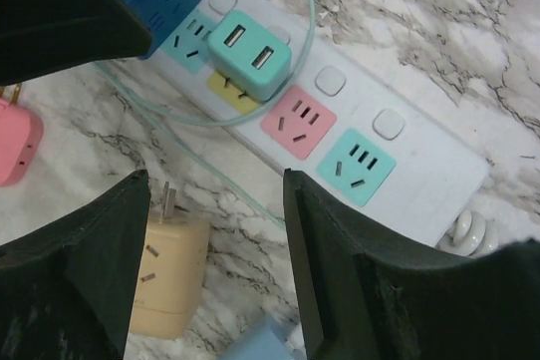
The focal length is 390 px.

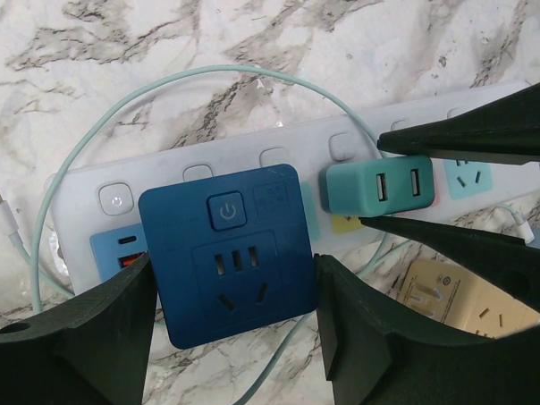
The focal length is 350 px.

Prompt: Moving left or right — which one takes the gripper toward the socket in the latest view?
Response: Right.

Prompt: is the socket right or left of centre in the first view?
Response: Right.

